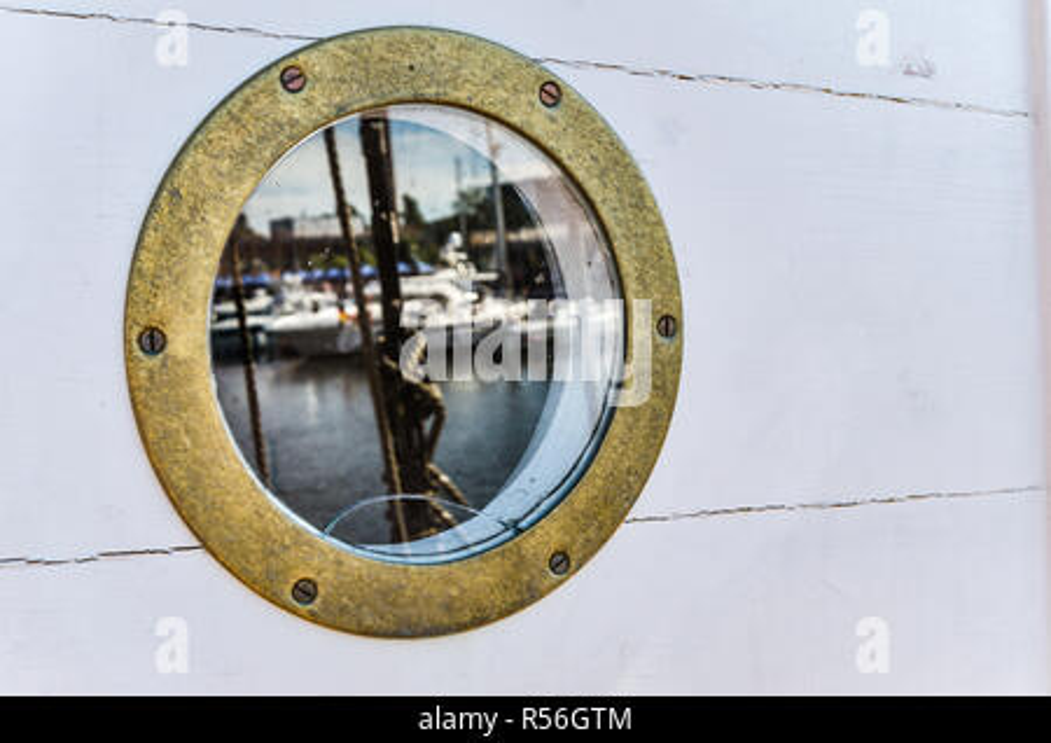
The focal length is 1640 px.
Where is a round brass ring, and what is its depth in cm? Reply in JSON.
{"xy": [185, 332], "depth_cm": 75.2}
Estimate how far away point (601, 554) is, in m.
0.849
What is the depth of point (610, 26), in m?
0.838
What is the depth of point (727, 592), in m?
0.886
